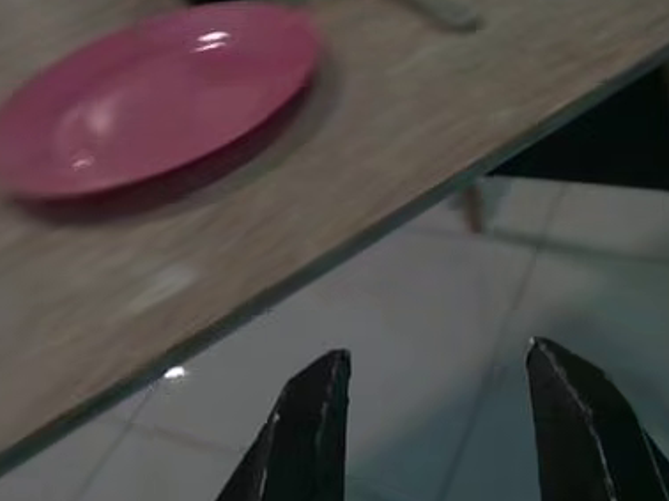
Q1. Which one is more distant from the lens: pixel (30, 377) or the pink plate at (153, 96)?
A1. the pink plate at (153, 96)

Q2. Which has the larger depth value, pixel (639, 427) or pixel (533, 48)?
A2. pixel (533, 48)

Q3. Taking 20 centimeters as the threshold, is pixel (144, 287) beyond it from the camera?
A3. yes

